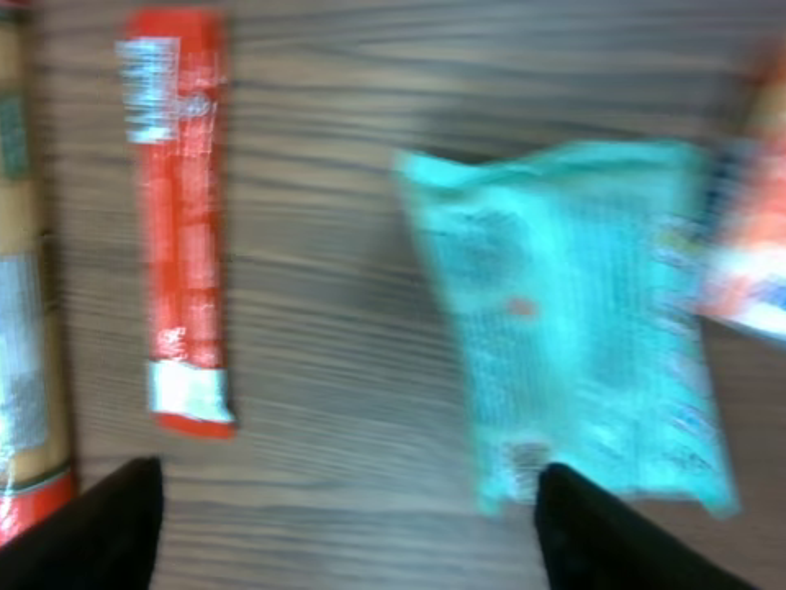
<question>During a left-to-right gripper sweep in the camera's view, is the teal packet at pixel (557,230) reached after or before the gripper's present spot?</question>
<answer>after</answer>
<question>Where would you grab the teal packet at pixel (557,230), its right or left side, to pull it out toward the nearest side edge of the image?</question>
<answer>right</answer>
